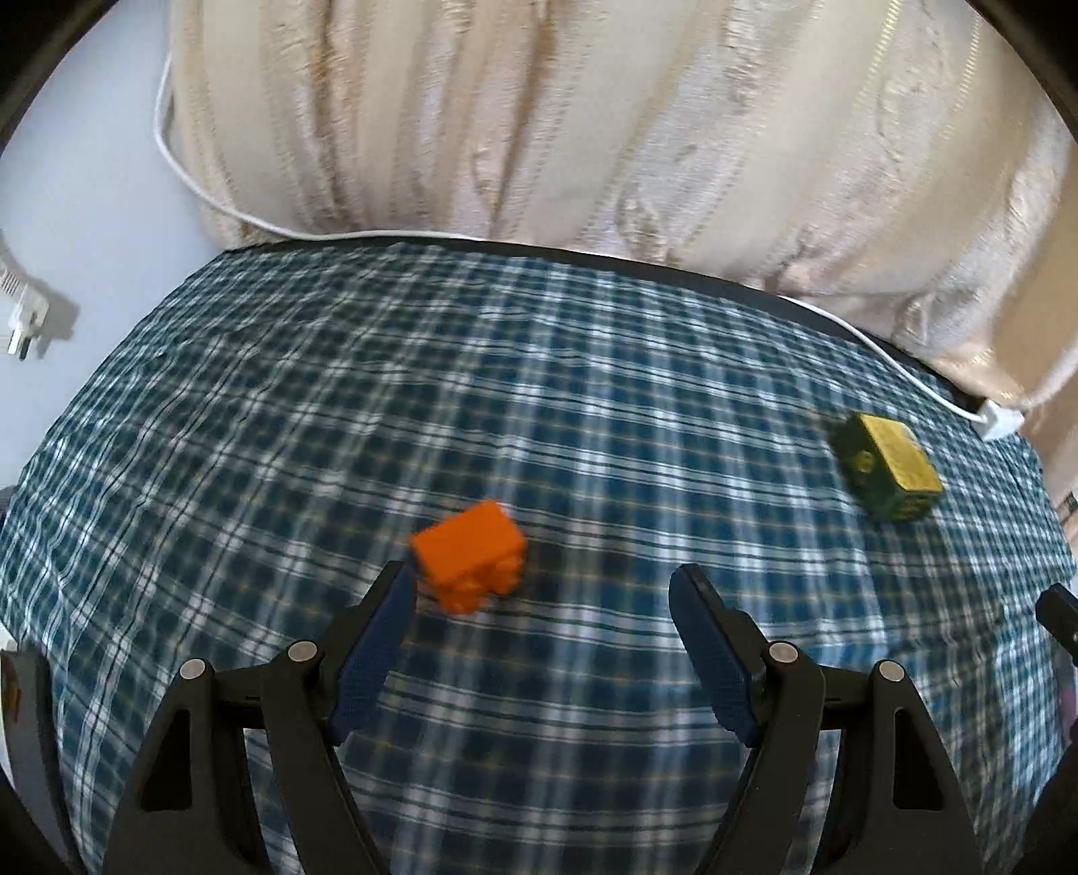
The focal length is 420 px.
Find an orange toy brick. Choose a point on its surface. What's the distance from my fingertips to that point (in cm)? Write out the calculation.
Where the fingertips would meet: at (539, 563), depth ≈ 13.1 cm
Orange toy brick: at (469, 557), depth ≈ 12.5 cm
Ahead = object depth - fingertip depth = 12.5 - 13.1 = -0.6 cm
Right of the fingertips ≈ -2.2 cm
Down from the fingertips ≈ -0.3 cm
Straight-line distance = √(ahead² + right² + down²) = √((-0.6)² + (-2.2)² + (-0.3)²) = 2.3 cm
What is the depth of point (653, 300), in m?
0.314
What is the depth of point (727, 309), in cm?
32.6
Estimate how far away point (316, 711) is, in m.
0.055
